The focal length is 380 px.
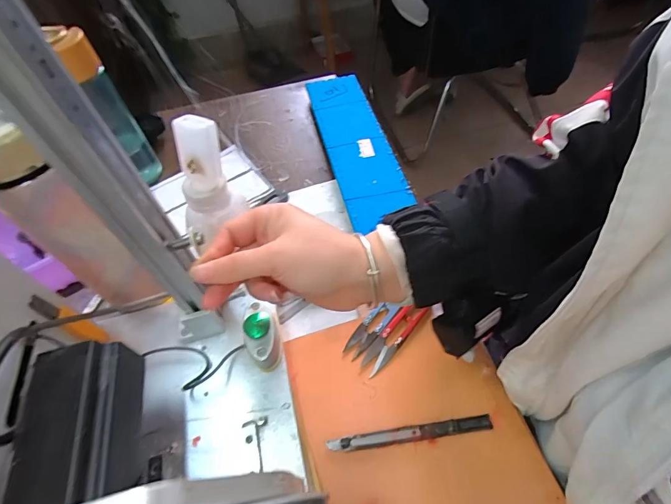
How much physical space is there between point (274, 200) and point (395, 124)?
3.722 ft

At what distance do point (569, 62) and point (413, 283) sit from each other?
4.446 feet

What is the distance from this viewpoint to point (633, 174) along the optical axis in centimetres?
14.6

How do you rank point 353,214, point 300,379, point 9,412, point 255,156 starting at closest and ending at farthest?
point 9,412
point 300,379
point 353,214
point 255,156

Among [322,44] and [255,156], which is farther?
[322,44]

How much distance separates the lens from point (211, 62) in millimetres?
1624

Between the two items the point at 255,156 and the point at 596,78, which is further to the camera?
the point at 596,78

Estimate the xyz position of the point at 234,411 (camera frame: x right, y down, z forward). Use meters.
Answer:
(-0.084, 0.134, 0.333)

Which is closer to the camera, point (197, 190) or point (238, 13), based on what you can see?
point (197, 190)

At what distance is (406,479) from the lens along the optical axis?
308mm

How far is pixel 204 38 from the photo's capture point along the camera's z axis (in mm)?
1661

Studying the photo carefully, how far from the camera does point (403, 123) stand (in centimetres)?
148.3

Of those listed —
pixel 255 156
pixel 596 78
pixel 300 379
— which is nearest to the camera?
pixel 300 379

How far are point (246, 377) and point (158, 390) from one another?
0.078 metres

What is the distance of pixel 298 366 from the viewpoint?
36.9 centimetres

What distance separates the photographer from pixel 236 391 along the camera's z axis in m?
0.343

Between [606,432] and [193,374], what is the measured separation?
313 millimetres

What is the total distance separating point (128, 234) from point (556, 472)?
1.187 feet

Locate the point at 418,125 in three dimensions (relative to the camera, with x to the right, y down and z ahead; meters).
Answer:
(0.326, -0.496, 1.463)

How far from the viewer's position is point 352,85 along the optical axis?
0.580 metres

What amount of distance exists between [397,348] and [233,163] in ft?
1.103

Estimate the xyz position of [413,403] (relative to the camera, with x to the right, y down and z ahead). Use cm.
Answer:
(6.9, 13.2, 33.7)

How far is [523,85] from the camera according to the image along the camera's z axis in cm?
169.0
